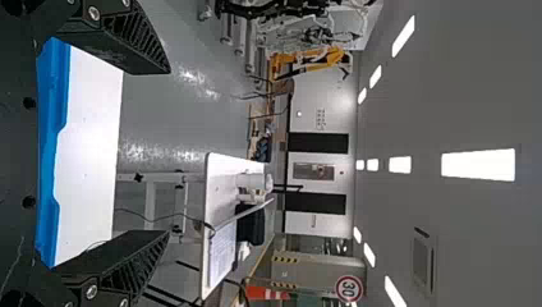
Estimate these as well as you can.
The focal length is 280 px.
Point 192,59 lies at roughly 8.1 ft from the camera.
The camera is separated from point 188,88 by 8.0 ft.
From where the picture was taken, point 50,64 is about 1.0 ft away.
